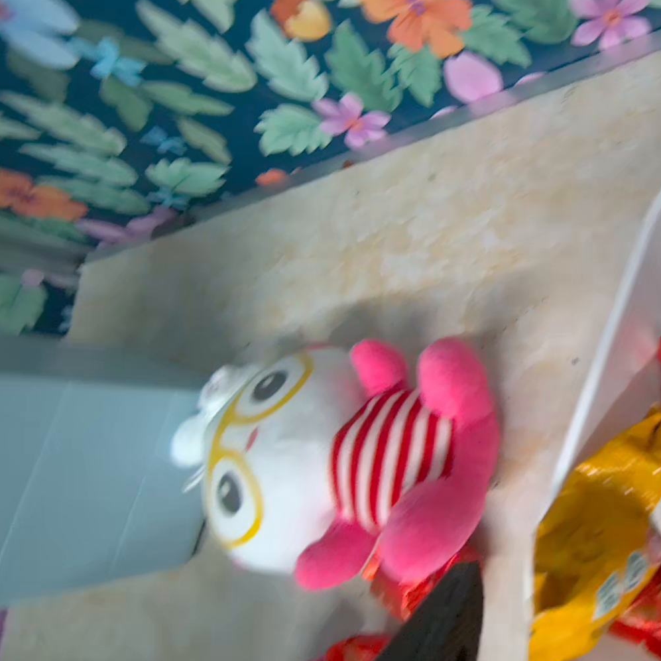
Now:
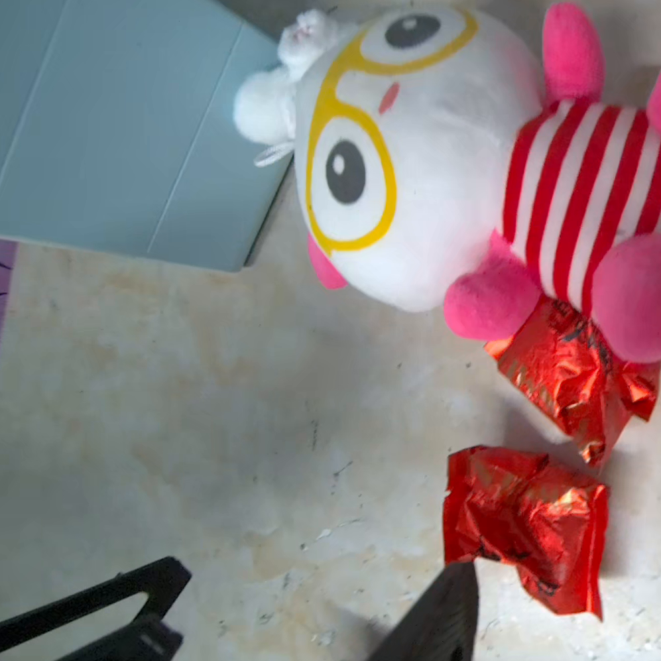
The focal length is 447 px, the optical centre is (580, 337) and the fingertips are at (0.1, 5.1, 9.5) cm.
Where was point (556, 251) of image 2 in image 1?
[368, 508]
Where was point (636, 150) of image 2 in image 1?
[411, 425]
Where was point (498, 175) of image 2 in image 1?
[324, 469]
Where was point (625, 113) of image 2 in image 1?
[410, 397]
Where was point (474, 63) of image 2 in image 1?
[307, 397]
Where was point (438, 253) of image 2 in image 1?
[296, 531]
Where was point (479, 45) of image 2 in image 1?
[312, 381]
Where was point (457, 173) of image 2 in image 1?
[296, 478]
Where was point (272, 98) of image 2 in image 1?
[196, 436]
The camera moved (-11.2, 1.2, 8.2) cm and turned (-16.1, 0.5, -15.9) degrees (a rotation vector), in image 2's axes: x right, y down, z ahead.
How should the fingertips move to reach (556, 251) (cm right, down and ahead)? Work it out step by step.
Match in image 1: (368, 508)
Lens distortion: small
Corrected for the turn = (368, 508) rotated by (16.1, -0.5, 15.9) degrees = (353, 316)
Disparity in x = 353 - 556 = -203 px
Pixels from centre = 353 - 580 = -227 px
Depth = (focal length * move right - pixels from centre * move ahead) / disparity = (447 * (-11.2) - (-227) * 8.2) / (-203) = (-5006.4 - (-1861.4)) / (-203) = -3145 / (-203) = 15.5 cm
Right of the camera: about -0.8 cm
Down from the camera: about -2.8 cm
From the fingertips = (right, down, depth) - fingertips = (-0.8, -2.8, 15.5) - (0.1, 5.1, 9.5) = (-0.9, -7.9, 6.0) cm
Between the fingers? no
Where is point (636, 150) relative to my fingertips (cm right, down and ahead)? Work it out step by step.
Match in image 1: (411, 425)
Lens distortion: small
Corrected for the turn = (411, 425) rotated by (16.1, -0.5, 15.9) degrees = (406, 250)
Disparity in x = 406 - 636 = -230 px
Pixels from centre = 406 - 580 = -174 px
Depth = (focal length * move right - pixels from centre * move ahead) / disparity = (447 * (-11.2) - (-174) * 8.2) / (-230) = (-5006.4 - (-1426.8)) / (-230) = -3579.6 / (-230) = 15.6 cm
Right of the camera: about 1.9 cm
Down from the camera: about -6.1 cm
From the fingertips = (right, down, depth) - fingertips = (1.9, -6.1, 15.6) - (0.1, 5.1, 9.5) = (1.8, -11.2, 6.1) cm
Between the fingers? no
